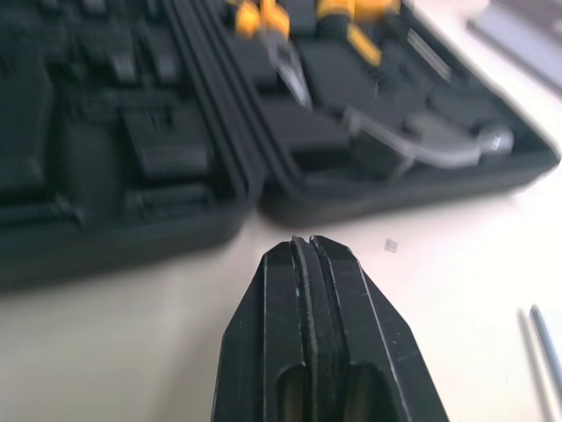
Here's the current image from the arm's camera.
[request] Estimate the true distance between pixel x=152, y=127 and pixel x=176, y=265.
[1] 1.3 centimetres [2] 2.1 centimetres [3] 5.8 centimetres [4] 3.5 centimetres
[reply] 3
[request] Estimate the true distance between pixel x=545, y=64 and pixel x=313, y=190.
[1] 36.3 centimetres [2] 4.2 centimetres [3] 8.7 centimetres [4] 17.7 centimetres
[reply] 1
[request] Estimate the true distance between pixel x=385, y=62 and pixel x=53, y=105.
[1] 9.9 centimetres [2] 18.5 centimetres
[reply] 2
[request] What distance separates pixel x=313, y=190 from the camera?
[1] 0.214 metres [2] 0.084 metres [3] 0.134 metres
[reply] 3
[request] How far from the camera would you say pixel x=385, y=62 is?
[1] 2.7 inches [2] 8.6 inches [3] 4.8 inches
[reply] 2
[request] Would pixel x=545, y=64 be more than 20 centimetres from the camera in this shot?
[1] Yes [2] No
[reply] 1
